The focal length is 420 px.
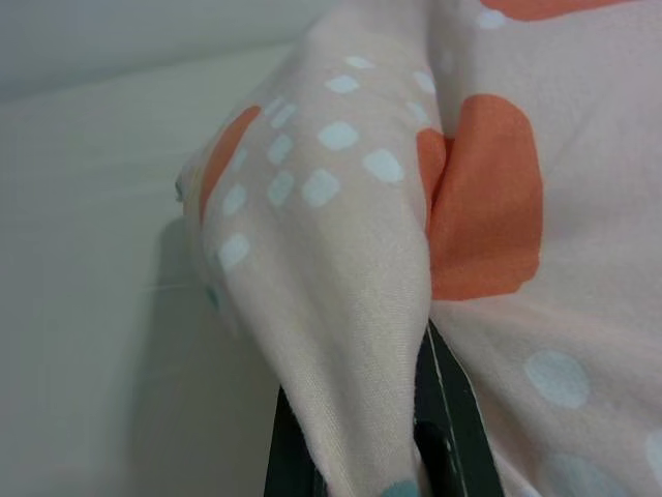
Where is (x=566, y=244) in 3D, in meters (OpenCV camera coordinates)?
(0.054, 0.000, 0.097)

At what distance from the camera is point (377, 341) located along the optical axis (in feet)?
0.212

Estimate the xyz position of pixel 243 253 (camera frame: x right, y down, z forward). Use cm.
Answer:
(-1.8, 0.2, 8.5)

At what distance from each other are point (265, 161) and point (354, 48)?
55 millimetres

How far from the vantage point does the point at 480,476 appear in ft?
0.206

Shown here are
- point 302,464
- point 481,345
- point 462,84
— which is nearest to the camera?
point 302,464

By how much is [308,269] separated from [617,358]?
0.198ft

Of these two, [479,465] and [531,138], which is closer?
[479,465]

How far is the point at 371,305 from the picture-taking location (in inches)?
2.63

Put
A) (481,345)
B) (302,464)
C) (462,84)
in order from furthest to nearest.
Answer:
(462,84) → (481,345) → (302,464)

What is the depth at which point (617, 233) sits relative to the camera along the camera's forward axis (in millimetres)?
95

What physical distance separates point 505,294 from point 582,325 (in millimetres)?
16

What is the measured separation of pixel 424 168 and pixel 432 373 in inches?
1.89

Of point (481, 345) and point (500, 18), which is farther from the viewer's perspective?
point (500, 18)

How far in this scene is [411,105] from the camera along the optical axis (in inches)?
4.36

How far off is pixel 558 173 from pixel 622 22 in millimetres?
47

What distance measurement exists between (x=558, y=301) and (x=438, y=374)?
37 mm

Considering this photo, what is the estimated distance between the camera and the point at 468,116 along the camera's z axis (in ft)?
0.359

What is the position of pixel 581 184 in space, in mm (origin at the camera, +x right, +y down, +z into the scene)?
(59, -14, 99)

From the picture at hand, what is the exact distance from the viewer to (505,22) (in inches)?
4.70

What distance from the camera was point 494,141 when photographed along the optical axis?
0.340ft

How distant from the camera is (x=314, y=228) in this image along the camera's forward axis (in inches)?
3.13

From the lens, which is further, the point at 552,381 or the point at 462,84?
the point at 462,84
